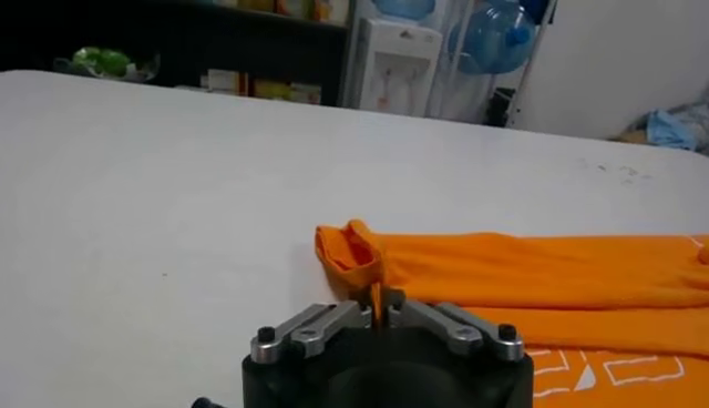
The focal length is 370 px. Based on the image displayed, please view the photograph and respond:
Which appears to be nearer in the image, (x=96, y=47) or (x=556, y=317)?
(x=556, y=317)

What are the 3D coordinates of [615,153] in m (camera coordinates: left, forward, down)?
(-0.454, 0.631, -0.098)

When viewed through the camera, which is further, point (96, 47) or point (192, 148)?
point (96, 47)

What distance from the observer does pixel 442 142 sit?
0.532m

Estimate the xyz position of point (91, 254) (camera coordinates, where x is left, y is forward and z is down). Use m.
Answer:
(0.173, 0.238, 0.029)

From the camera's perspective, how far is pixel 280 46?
5.535 ft

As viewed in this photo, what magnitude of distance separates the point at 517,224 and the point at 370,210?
14.8 centimetres

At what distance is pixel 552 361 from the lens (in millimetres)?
239

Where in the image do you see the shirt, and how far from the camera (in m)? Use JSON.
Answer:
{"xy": [532, 277], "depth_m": 0.272}

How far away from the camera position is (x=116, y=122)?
420 mm

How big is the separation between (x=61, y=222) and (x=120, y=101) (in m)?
0.279

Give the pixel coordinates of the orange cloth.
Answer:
[376, 302]

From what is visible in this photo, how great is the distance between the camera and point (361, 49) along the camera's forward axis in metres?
1.510

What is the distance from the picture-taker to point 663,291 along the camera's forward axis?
274 millimetres

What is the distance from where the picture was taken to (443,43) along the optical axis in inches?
67.22

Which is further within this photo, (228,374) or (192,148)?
(192,148)

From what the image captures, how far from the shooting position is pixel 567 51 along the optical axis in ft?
6.128

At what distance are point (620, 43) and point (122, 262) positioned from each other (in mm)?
2415

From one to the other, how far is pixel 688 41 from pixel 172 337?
106.03 inches
